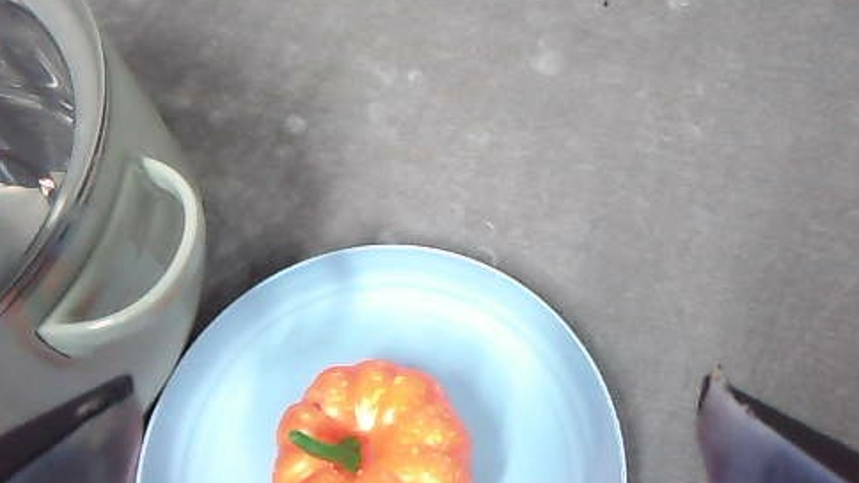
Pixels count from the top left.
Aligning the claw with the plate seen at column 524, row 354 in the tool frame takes 4.7 centimetres to the right and 10.8 centimetres down.
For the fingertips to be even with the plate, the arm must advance 20.8 centimetres.
